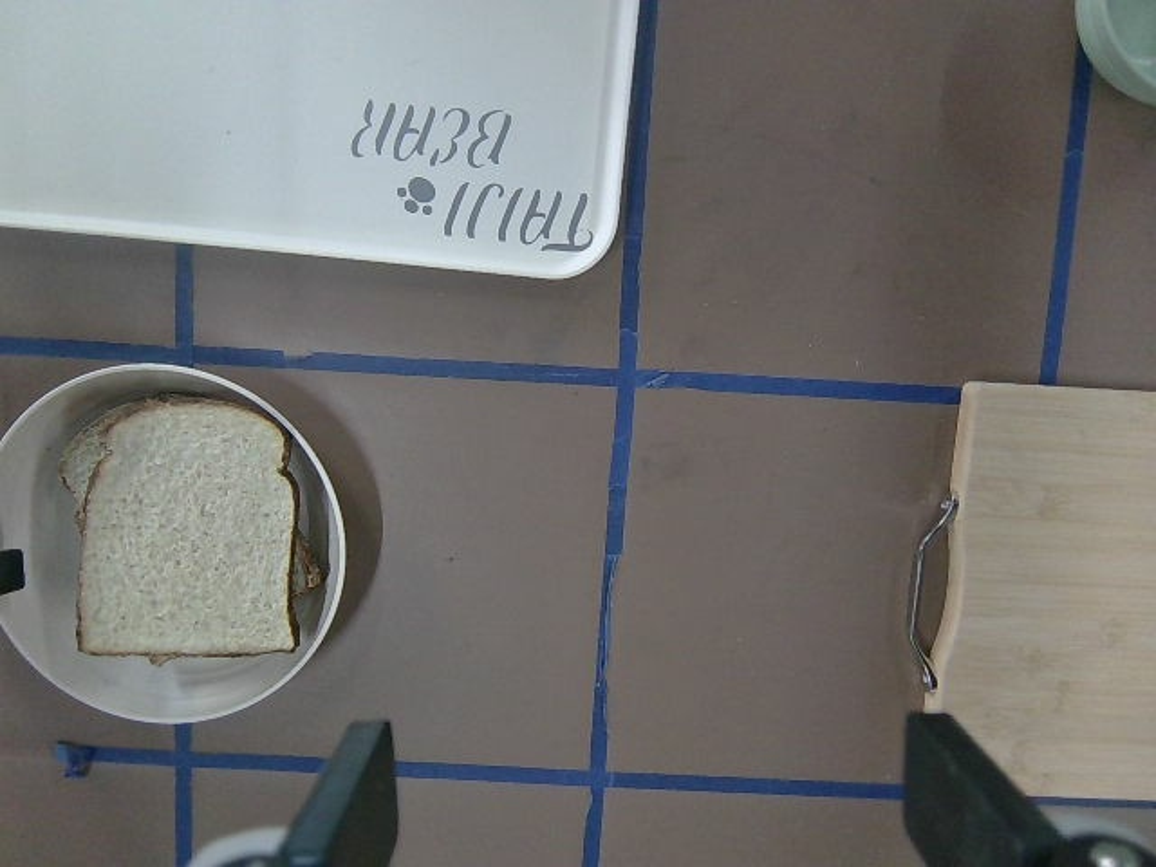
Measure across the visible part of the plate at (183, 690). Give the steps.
Actual size: about 20.1 cm
Opposite edges: (173, 367), (173, 723)
Size in pixels = 723 - 367 = 356 px
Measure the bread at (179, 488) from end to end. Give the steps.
Actual size: about 13.5 cm
Opposite edges: (177, 398), (183, 654)
Size in pixels = sqrt((183 - 177)^2 + (654 - 398)^2) = 256 px
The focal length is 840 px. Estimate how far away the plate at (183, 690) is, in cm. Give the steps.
Depth = focal length * actual size / size in pixels = 840 * 20.1 / 356 = 47.4 cm
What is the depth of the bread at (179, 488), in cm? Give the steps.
Depth = focal length * actual size / size in pixels = 840 * 13.5 / 256 = 44.3 cm
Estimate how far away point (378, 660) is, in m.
0.488
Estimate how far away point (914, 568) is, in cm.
48.1
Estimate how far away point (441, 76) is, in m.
0.445
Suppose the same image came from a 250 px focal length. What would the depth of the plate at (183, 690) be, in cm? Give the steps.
Depth = focal length * actual size / size in pixels = 250 * 20.1 / 356 = 14.1 cm
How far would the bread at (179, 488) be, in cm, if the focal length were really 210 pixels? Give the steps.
Depth = focal length * actual size / size in pixels = 210 * 13.5 / 256 = 11.1 cm
